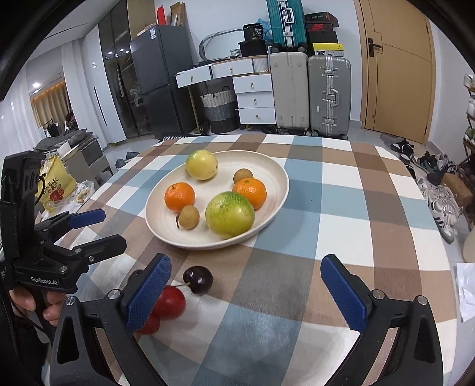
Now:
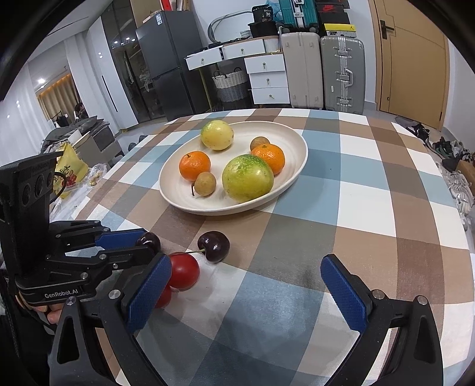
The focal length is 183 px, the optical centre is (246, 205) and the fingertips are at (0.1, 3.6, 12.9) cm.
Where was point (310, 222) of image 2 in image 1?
[289, 256]
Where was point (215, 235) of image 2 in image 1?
[200, 269]
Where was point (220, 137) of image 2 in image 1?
[204, 168]
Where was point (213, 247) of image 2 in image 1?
[198, 281]
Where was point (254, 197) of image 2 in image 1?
[236, 234]
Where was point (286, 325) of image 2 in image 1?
[267, 351]
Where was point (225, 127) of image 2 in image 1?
[209, 158]
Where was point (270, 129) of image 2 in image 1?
[253, 159]
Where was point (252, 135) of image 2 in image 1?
[236, 165]
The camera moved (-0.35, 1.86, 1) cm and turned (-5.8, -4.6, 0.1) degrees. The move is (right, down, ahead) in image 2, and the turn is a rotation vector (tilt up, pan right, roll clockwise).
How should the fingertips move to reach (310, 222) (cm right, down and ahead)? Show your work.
Same point in image 1: (289, 256)
Lens distortion: too large to triangulate
Depth by eye ≈ 17.7 cm
Right of the camera ≈ 6.6 cm
Down from the camera ≈ 1.8 cm
From the fingertips = (right, down, depth) - fingertips = (6.6, 1.8, 17.7) - (0.1, 3.6, 12.9) = (6.5, -1.8, 4.8) cm
Would the fingertips close on that exact spot? no
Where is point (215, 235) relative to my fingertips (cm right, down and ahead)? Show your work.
Same point in image 1: (200, 269)
Lens distortion: too large to triangulate
Depth by eye ≈ 16.4 cm
Right of the camera = (x - centre x) × depth / focal length = (215 - 246) × 16.4 / 183 = -2.8 cm
Down from the camera = (y - centre y) × depth / focal length = (235 - 205) × 16.4 / 183 = 2.7 cm
From the fingertips = (right, down, depth) - fingertips = (-2.8, 2.7, 16.4) - (0.1, 3.6, 12.9) = (-2.9, -0.9, 3.5) cm
Would the fingertips close on that exact spot? no
